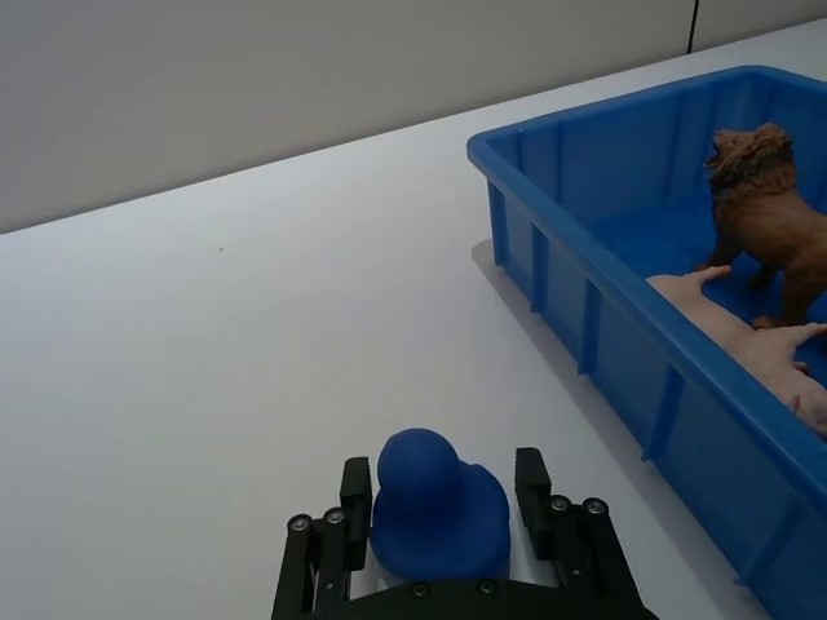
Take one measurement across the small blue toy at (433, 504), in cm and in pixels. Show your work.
Real size ≈ 4.4 cm
Edges: (374, 504), (508, 504)
Size in the image = 508 - 374 = 134 px
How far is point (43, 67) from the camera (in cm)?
35.7
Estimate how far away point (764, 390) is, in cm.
12.3
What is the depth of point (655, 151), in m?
0.27
